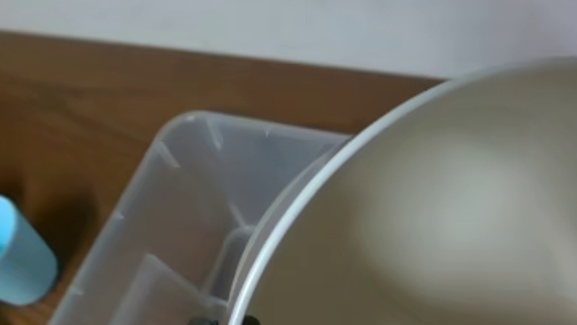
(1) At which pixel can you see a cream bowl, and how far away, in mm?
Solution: (x=478, y=254), 146 mm
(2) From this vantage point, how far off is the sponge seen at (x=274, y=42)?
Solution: not found
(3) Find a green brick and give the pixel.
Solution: green brick not found
